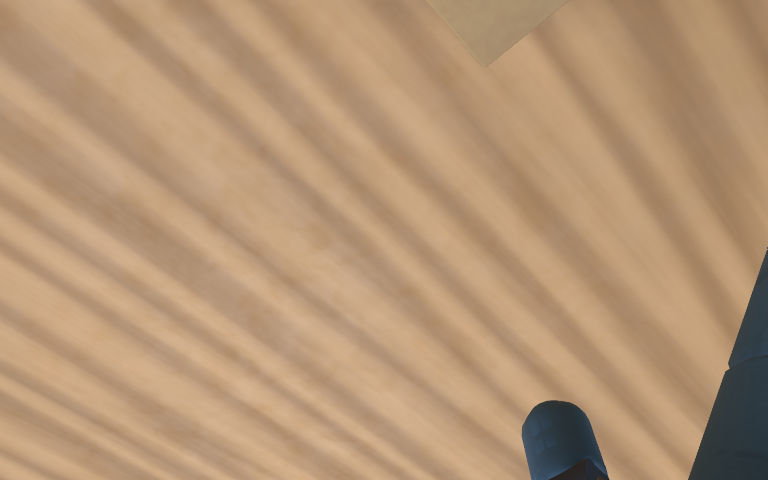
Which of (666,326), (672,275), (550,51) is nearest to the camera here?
(550,51)

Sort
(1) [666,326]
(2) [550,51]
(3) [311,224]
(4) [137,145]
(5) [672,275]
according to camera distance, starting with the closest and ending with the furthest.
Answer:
(2) [550,51] < (4) [137,145] < (3) [311,224] < (5) [672,275] < (1) [666,326]

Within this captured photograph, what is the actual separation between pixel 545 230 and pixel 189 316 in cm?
29.1

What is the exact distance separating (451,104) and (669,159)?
0.16 meters

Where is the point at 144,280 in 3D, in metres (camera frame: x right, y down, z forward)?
(-0.186, 0.031, 0.518)

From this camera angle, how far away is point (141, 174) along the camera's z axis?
1.513 ft

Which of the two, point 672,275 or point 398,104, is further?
point 672,275

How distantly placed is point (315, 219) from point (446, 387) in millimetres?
219

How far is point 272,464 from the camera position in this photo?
0.67 metres

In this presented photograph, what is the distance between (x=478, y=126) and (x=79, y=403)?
1.420ft

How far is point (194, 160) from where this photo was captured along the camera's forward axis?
0.46 m

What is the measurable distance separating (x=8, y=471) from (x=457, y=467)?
0.45 m

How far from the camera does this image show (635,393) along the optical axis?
62.3 cm

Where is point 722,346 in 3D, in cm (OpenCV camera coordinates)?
(29.9, 9.4, 58.9)

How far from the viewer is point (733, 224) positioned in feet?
1.67

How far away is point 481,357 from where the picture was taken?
0.59m

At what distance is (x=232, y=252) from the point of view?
505mm

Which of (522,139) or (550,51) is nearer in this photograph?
(550,51)

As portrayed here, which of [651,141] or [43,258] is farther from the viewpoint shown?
[43,258]

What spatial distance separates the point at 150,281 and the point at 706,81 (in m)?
0.42

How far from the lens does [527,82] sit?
0.43 metres

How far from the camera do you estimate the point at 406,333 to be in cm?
56.4

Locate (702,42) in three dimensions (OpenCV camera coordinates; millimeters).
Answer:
(200, -124, 420)
